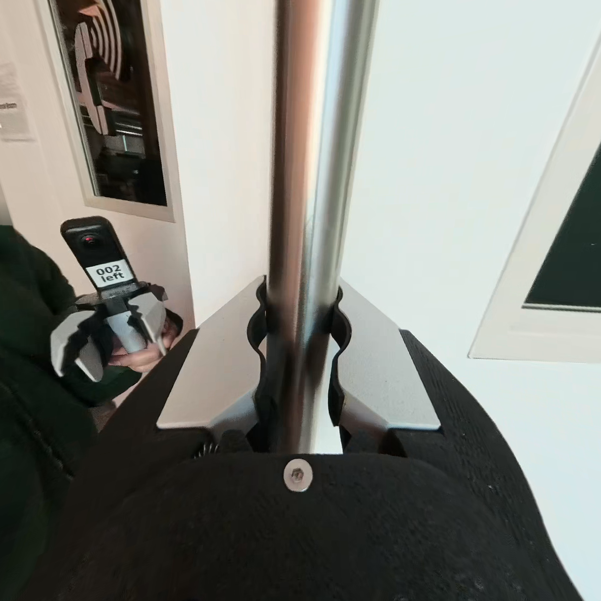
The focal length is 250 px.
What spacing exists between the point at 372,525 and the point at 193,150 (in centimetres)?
17.1

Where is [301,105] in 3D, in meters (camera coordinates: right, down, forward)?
(0.000, -0.057, 0.074)

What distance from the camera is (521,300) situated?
0.612ft

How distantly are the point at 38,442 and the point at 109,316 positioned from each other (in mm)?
130

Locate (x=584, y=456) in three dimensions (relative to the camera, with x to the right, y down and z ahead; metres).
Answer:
(0.535, 0.294, 0.475)

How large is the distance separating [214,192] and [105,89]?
900 mm

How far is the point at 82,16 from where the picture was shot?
0.65m

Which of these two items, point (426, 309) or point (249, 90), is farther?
point (426, 309)

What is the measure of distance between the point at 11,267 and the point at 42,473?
206mm

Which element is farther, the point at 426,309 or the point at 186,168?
the point at 426,309

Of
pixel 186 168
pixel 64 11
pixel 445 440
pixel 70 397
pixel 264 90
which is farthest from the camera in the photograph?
pixel 64 11

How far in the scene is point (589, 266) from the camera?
0.18m

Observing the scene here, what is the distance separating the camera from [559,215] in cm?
15.7

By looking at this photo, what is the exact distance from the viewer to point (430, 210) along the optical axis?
15.3 centimetres

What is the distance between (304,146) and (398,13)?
0.09m

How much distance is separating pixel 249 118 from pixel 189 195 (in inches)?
2.22

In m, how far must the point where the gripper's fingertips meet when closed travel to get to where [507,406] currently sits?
0.32

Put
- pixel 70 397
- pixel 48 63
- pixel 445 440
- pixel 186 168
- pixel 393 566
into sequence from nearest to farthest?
pixel 393 566 < pixel 445 440 < pixel 186 168 < pixel 70 397 < pixel 48 63

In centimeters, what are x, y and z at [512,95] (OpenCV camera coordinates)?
(10.6, -10.3, 12.6)

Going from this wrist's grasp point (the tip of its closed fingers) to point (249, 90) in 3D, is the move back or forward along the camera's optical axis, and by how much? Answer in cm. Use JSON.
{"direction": "back", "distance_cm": 3.3}

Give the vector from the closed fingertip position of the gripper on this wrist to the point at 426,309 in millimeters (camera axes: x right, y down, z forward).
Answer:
(98, 20, 43)

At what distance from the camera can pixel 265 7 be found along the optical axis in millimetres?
109

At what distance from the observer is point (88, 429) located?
0.30 meters

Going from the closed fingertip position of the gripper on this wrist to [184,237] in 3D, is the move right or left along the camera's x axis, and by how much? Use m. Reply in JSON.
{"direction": "left", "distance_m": 0.340}

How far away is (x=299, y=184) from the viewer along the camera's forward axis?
8.3cm

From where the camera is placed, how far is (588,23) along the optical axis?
0.11 meters

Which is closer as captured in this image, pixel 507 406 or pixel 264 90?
pixel 264 90
